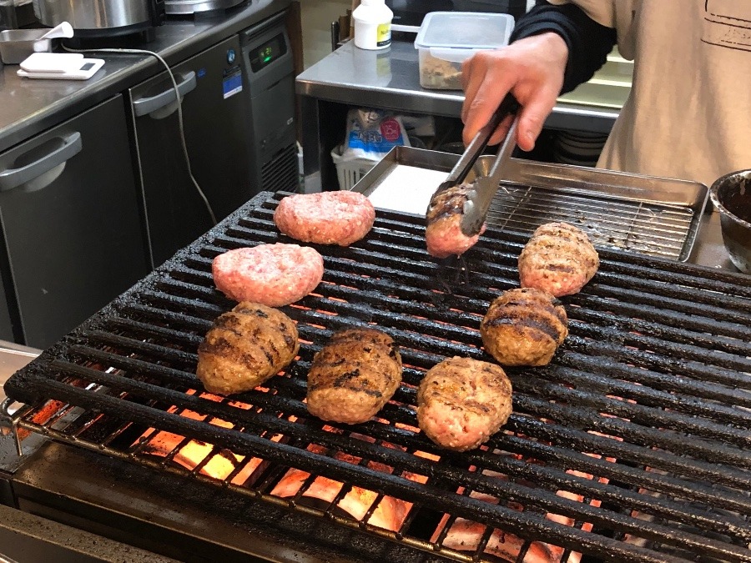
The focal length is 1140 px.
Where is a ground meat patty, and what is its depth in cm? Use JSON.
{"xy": [268, 273], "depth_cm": 109.6}
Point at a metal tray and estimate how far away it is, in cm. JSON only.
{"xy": [555, 199], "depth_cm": 128.7}
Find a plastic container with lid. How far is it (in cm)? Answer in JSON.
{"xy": [456, 43], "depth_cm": 176.9}
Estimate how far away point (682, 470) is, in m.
0.917
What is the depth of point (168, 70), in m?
1.753
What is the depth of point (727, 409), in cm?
96.6
